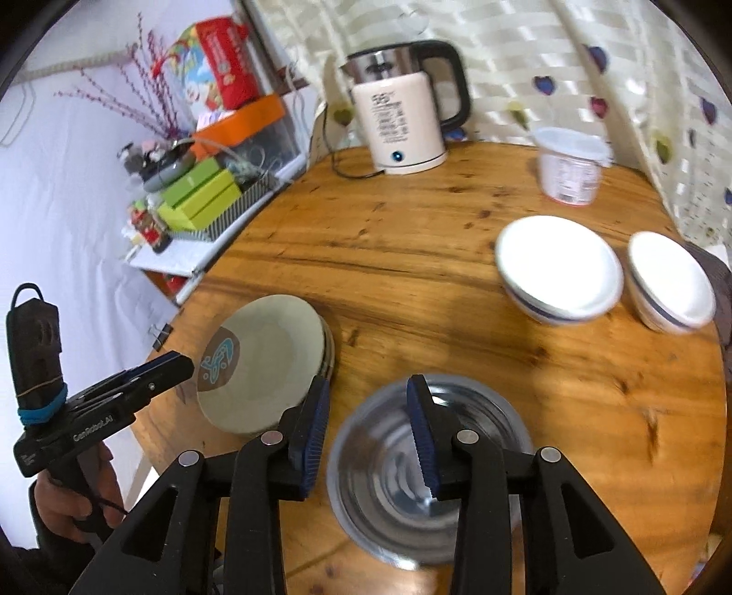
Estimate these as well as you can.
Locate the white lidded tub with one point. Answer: (572, 170)
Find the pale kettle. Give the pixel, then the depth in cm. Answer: (403, 110), 36.4 centimeters
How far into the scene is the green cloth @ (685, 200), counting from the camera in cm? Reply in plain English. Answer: I can't find the green cloth in this picture.
